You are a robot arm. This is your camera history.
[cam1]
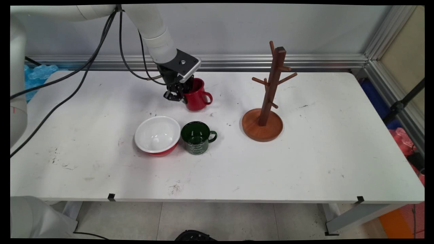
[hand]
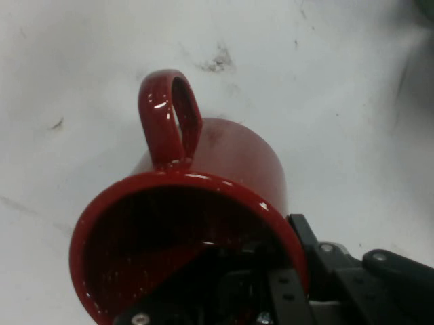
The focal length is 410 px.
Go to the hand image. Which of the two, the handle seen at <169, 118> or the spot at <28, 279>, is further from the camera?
The spot at <28, 279>
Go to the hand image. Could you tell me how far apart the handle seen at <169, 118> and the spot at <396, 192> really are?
16.4 cm
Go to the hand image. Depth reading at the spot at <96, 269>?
16.1 cm
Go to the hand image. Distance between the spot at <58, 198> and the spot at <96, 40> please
11.0 cm
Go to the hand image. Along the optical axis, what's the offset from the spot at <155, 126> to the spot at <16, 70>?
13.7 cm
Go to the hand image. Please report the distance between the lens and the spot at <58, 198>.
28.3 cm
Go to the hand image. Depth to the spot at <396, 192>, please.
24.1 cm
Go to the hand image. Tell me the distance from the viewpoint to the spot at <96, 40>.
25.7 cm
